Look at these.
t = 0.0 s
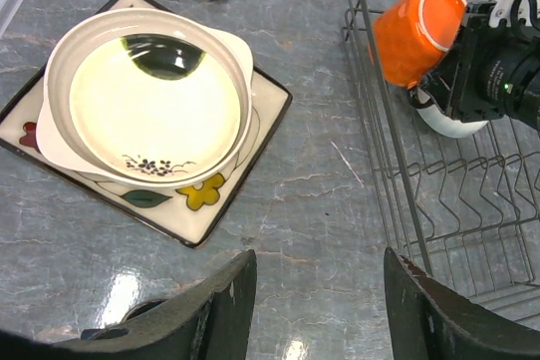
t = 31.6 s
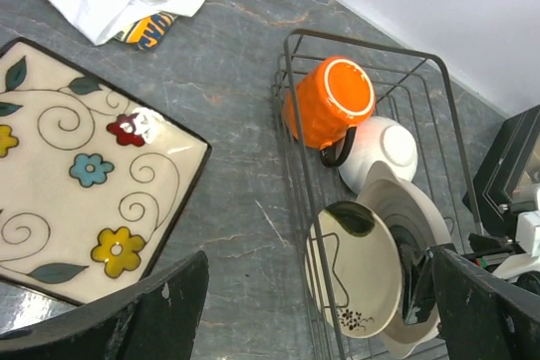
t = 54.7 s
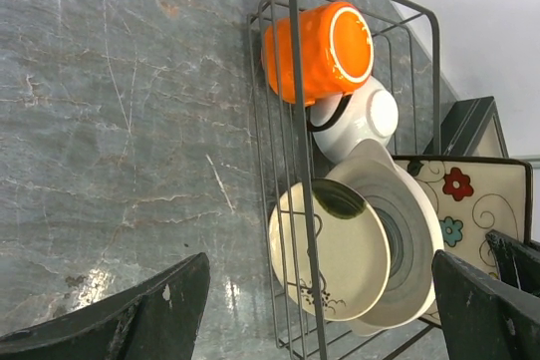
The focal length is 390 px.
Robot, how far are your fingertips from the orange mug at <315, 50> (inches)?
approx 10.4 inches
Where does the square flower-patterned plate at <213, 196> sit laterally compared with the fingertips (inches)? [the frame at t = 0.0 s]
Roughly 4.3 inches to the left for the square flower-patterned plate at <213, 196>.
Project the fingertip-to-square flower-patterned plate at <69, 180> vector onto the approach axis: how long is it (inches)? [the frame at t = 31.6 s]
Looks like 7.2 inches.
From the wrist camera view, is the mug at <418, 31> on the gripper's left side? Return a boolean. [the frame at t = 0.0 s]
false
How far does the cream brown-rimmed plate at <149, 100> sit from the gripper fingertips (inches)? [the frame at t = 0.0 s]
12.3 inches in a straight line.
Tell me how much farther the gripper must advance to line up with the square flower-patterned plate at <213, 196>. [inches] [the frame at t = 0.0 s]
I'd say 7.2 inches.
